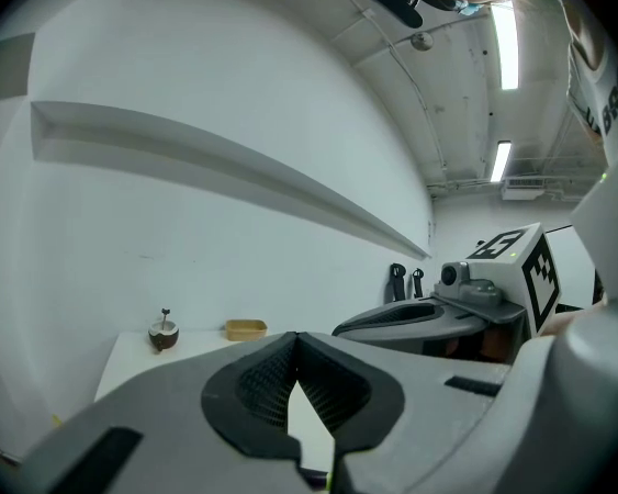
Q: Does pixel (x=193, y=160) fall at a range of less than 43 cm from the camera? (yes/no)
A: No.
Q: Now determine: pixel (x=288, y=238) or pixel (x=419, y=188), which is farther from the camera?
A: pixel (x=419, y=188)
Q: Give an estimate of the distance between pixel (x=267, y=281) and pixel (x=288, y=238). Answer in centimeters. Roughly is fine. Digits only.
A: 26
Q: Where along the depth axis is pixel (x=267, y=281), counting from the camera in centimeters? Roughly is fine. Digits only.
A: 81
